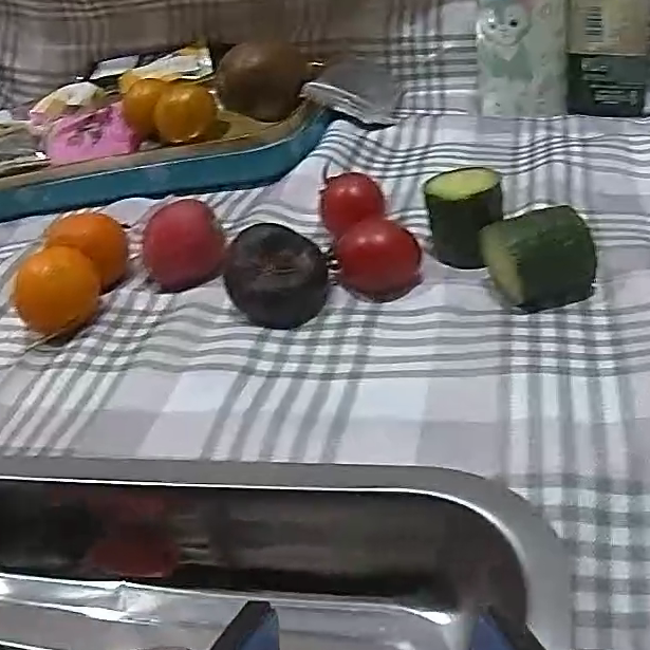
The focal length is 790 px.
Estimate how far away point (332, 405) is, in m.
0.285
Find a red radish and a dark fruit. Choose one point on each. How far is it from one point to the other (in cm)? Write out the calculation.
Red radish: at (180, 238), depth ≈ 35.3 cm
Dark fruit: at (273, 271), depth ≈ 32.6 cm
Difference across the image ≈ 5.4 cm
Depth difference = 35.3 - 32.6 = 2.7 cm
Straight-line distance = √(difference across the image² + depth difference²) = √(5.4² + 2.7²) = 6.0 cm
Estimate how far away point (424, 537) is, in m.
0.227
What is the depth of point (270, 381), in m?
0.301
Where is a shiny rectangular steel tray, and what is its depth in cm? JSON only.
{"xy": [378, 567], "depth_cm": 23.2}
